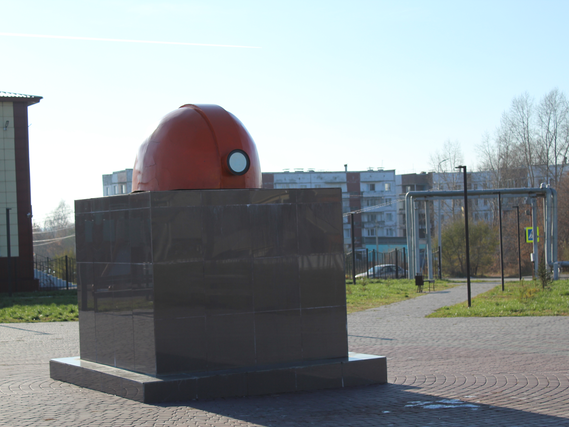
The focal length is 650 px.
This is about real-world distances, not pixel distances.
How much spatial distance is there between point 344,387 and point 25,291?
25.4 m

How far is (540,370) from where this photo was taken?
9132 millimetres

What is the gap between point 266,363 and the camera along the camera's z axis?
8.01 metres

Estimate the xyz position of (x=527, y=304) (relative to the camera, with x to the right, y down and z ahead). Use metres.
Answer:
(6.84, 2.57, 18.51)

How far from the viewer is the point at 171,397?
7.29 m

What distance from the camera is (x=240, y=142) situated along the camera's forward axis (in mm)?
8588

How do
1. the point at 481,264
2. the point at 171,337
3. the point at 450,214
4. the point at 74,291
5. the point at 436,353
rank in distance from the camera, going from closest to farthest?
the point at 171,337, the point at 436,353, the point at 74,291, the point at 481,264, the point at 450,214

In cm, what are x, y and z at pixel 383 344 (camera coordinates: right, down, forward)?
(187, 248, 1240)

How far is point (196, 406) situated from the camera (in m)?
7.12

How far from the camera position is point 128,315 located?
26.0ft

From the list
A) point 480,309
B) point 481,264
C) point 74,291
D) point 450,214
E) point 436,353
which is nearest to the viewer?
point 436,353

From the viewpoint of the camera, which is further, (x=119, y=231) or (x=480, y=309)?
(x=480, y=309)

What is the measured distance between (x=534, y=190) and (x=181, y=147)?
27.2 meters

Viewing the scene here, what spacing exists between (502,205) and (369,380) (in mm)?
56741

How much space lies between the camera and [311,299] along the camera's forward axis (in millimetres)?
8324

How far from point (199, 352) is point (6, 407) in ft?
7.22

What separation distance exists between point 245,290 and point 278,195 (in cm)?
127

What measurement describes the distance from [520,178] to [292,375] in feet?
180

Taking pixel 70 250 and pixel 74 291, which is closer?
pixel 74 291

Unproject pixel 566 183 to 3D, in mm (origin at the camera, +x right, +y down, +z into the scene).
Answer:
(22677, -2435, 52866)

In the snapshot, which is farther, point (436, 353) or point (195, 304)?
point (436, 353)

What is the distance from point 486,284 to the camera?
3280 cm

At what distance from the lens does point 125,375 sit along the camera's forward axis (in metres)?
7.72
